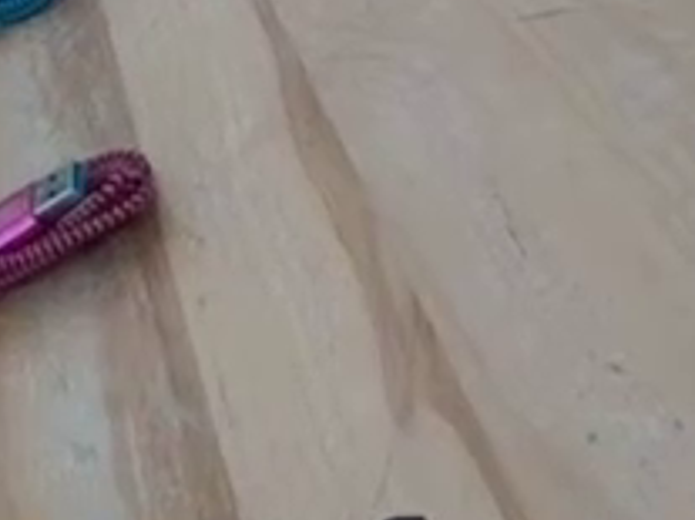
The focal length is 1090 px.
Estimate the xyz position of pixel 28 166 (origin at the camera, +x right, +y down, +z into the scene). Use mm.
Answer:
(-87, -25, 312)

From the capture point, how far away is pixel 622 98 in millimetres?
223

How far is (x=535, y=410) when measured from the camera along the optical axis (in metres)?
0.18

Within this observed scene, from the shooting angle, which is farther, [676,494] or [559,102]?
[559,102]

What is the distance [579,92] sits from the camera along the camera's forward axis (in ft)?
0.76

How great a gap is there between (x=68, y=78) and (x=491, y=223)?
0.16m

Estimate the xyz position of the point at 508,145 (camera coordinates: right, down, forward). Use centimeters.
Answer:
(3.4, -2.4, 23.0)

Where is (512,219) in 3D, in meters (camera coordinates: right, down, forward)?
(0.033, -0.008, 0.215)

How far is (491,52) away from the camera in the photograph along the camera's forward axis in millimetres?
252

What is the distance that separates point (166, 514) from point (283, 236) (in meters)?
0.07

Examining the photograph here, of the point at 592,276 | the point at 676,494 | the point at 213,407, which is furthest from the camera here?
the point at 213,407

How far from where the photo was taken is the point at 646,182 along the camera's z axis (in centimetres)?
20.6

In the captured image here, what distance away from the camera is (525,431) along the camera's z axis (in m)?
0.18

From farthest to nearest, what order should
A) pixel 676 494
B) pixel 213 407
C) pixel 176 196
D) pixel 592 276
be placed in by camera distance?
pixel 176 196
pixel 213 407
pixel 592 276
pixel 676 494

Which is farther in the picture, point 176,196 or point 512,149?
point 176,196

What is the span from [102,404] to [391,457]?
0.244ft

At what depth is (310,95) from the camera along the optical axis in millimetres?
273

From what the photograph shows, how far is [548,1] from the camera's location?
0.834ft

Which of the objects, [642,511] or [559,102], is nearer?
[642,511]

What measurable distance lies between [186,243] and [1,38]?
149 mm

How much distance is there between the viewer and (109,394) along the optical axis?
23.6cm

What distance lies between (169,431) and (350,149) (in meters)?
0.08

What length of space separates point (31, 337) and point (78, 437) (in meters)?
0.04
